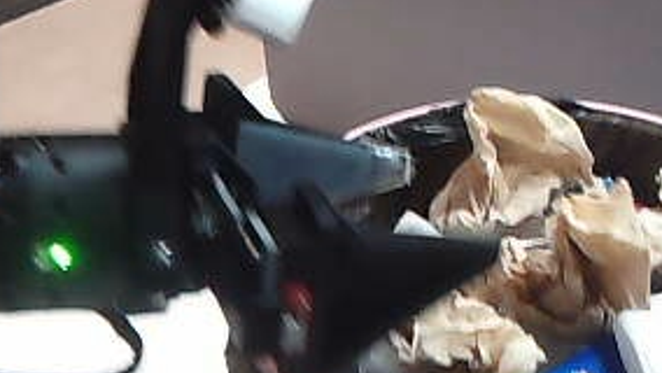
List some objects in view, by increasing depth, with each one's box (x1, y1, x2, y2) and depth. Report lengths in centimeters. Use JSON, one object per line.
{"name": "crumpled brown paper", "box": [550, 180, 650, 312], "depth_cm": 40.5}
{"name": "crumpled brown paper", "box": [429, 89, 594, 233], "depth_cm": 51.0}

